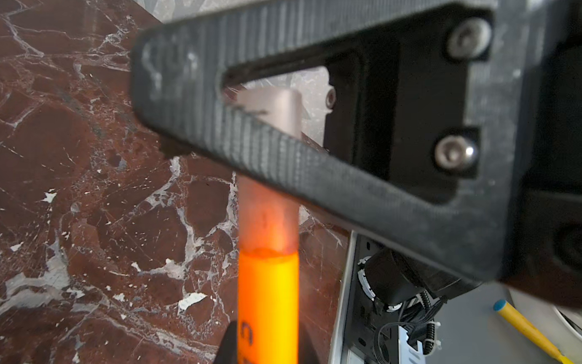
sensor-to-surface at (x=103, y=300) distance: 8.7 inches
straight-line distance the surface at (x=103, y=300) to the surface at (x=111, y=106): 9.2 inches
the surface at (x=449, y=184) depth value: 2.4 inches
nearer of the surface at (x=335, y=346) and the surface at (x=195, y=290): the surface at (x=195, y=290)
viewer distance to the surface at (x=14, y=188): 9.1 inches
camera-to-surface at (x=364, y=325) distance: 13.6 inches
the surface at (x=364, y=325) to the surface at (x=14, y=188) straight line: 15.0 inches
